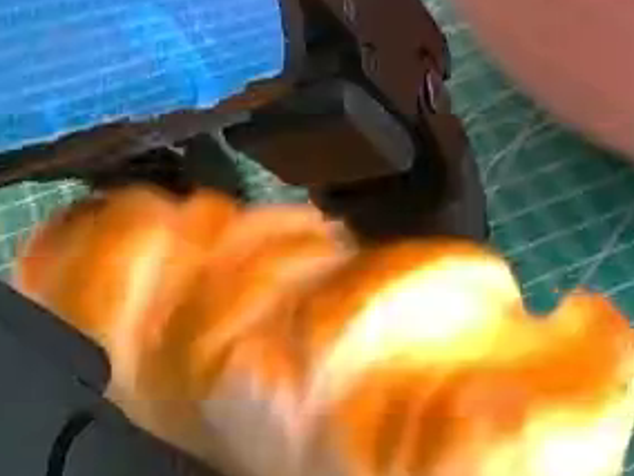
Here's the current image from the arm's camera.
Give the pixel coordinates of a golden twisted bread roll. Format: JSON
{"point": [353, 407]}
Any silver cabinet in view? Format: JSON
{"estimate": false}
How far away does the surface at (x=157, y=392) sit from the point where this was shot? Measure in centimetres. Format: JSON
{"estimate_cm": 12.1}
